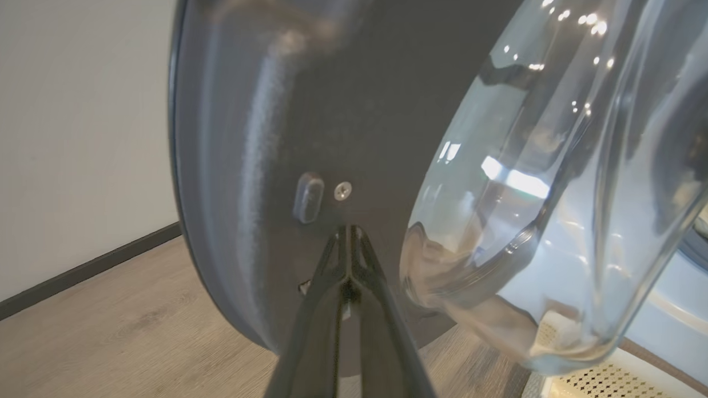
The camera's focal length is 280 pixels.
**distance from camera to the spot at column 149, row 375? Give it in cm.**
51.0 centimetres

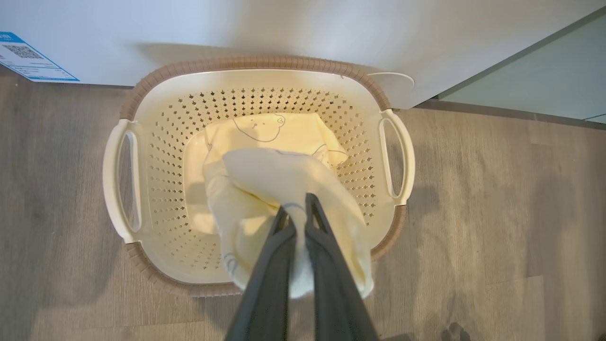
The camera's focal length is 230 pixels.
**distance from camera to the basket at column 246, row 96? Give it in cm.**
31.5 centimetres

